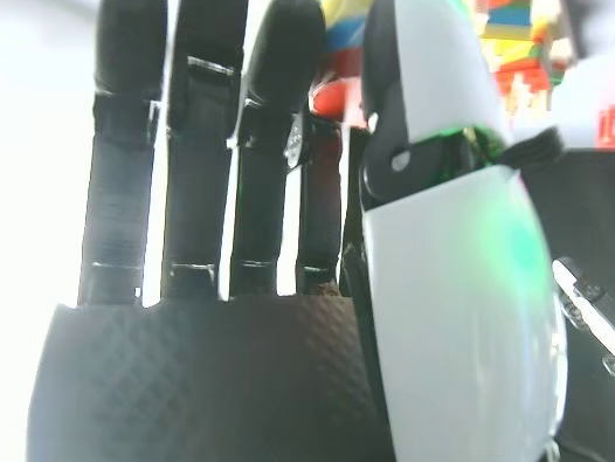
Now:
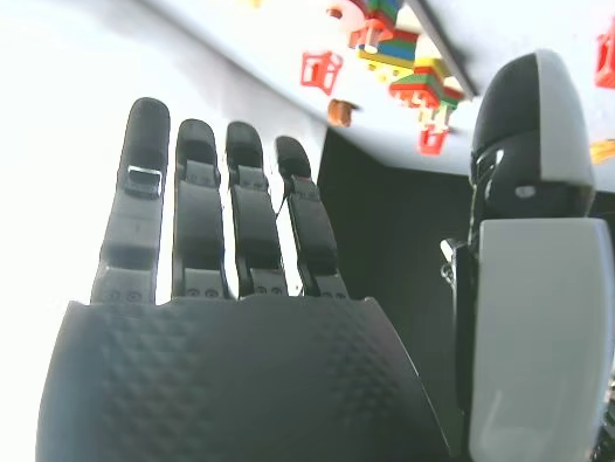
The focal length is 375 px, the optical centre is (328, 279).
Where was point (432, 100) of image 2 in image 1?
[540, 79]
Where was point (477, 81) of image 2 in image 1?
[589, 38]
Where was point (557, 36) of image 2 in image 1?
out of view
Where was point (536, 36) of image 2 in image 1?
out of view
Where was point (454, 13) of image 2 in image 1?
out of view
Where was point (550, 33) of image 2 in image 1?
out of view
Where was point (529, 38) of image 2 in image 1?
out of view
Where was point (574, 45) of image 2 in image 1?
out of view
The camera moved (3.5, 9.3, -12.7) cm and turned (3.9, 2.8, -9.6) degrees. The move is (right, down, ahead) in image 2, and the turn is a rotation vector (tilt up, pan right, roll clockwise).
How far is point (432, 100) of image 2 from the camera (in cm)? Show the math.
In image 1: (540, 79)
Lens distortion: too large to triangulate
Depth: about 35.9 cm
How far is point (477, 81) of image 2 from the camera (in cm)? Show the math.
In image 1: (589, 38)
Lens distortion: too large to triangulate
Depth: about 38.3 cm
